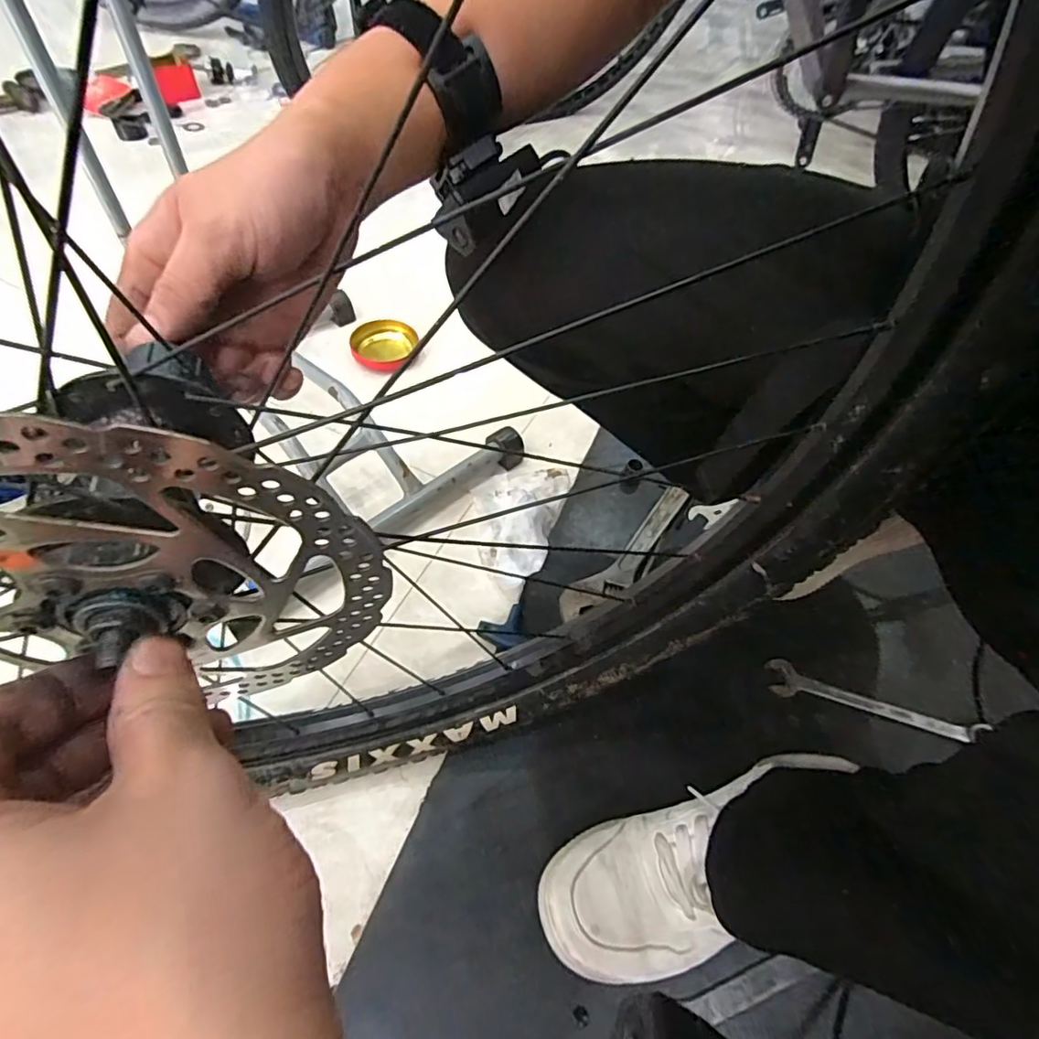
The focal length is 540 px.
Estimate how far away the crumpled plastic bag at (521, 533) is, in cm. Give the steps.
Opposite edges: (554, 466), (508, 599)
Real span parallel to the image plane ≈ 16.8 cm
Span in the image = √((554 − 508)² + (599 − 466)²) = 141 px
Depth = focal length × real span / span in the image = 540 × 16.8 / 141 = 64.3 cm
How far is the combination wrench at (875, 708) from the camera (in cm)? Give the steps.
Opposite edges: (766, 669), (978, 735)
Real span parallel to the image plane ≈ 22.5 cm
Span in the image = √((978 − 766)² + (735 − 669)²) = 222 px
Depth = focal length × real span / span in the image = 540 × 22.5 / 222 = 54.7 cm
